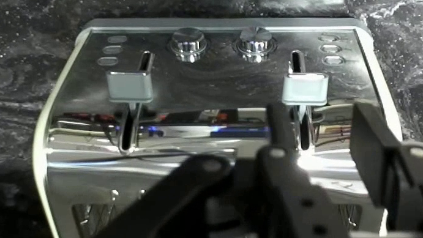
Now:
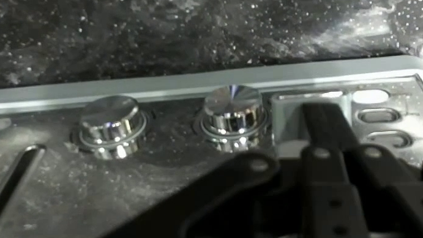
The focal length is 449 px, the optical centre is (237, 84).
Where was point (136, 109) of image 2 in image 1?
[203, 36]
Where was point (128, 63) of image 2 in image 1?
[189, 9]
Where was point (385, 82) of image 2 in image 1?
[337, 32]
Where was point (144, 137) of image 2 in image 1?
[207, 51]
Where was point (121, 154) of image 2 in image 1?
[192, 59]
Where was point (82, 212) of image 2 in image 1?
[182, 84]
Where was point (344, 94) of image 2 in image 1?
[314, 36]
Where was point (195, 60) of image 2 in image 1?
[229, 11]
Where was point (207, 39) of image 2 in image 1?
out of view
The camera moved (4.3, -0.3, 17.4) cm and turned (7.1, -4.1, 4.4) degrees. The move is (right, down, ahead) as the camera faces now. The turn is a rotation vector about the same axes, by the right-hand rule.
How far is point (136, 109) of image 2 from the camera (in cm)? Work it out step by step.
Match in image 1: (203, 36)
Lens distortion: small
With the camera's turn undone = (203, 36) rotated by (-7.1, 4.1, -4.4) degrees = (234, 93)
Shift in x = 234 − 136 = 98 px
Pixels from centre = 234 − 237 = -3 px
Depth = (focal length × move right − pixels from centre × move ahead) / shift = (449 × 4.3 − (-3) × 17.4) / 98 = (1930.7 − (-52.2)) / 98 = 1982.9 / 98 = 20.2 cm
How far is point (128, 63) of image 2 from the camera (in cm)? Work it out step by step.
Match in image 1: (189, 9)
Lens distortion: small
With the camera's turn undone = (189, 9) rotated by (-7.1, 4.1, -4.4) degrees = (218, 68)
Shift in x = 218 − 128 = 90 px
Pixels from centre = 218 − 237 = -19 px
Depth = (focal length × move right − pixels from centre × move ahead) / shift = (449 × 4.3 − (-19) × 17.4) / 90 = (1930.7 − (-330.6)) / 90 = 2261.3 / 90 = 25.1 cm
